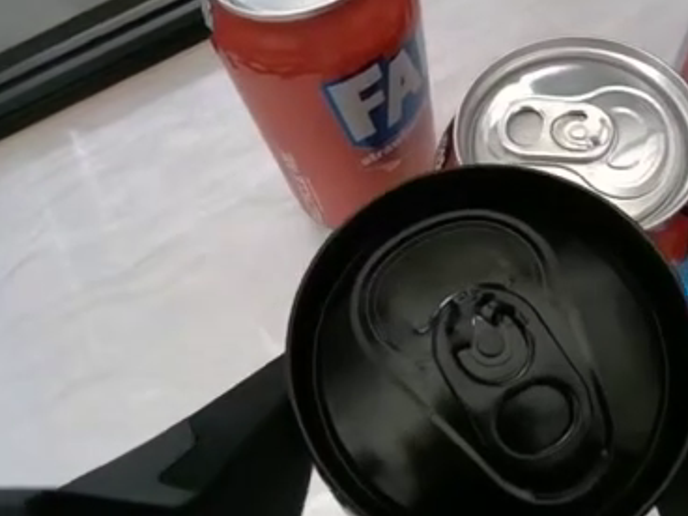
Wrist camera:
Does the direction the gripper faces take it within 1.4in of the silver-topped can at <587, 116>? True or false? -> False
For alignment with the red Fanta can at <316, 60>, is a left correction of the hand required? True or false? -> True
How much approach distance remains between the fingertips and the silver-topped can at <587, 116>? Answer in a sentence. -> The silver-topped can at <587, 116> lies ahead of the gripper tips, along the gripper axis, by 4cm.
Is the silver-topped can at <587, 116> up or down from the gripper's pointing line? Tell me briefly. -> Move up.
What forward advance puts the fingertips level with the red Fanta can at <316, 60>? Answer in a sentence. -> Moving straight along its axis, the tool tip reaches the level of the red Fanta can at <316, 60> after 8cm.
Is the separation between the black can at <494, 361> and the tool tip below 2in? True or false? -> True
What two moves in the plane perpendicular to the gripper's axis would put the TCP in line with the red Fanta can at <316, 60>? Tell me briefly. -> Shift 4cm left and 5cm up.
